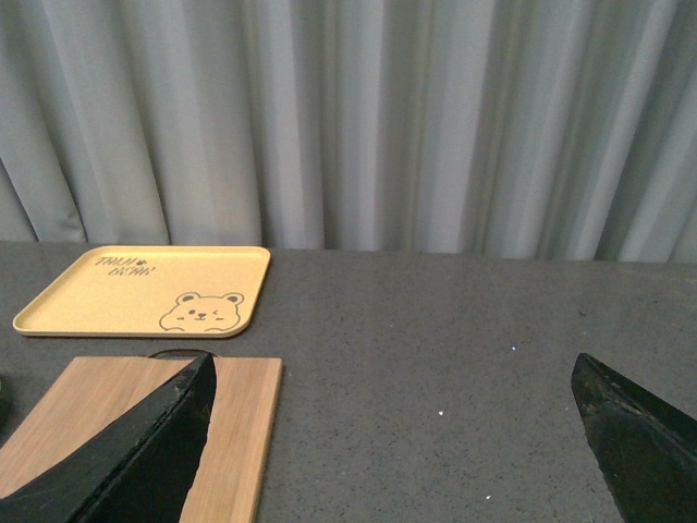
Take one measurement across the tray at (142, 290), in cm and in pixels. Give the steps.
True size ≈ 31.8 cm
Opposite edges: (43, 291), (259, 292)
Size in pixels = sqrt((259 - 43)^2 + (292 - 291)^2) = 216 px
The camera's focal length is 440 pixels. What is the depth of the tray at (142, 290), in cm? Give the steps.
Depth = focal length * true size / size in pixels = 440 * 31.8 / 216 = 64.8 cm
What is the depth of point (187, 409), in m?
0.084
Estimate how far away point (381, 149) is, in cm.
68.1
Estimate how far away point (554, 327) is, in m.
0.567
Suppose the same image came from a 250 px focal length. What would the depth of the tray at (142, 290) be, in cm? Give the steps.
Depth = focal length * true size / size in pixels = 250 * 31.8 / 216 = 36.8 cm
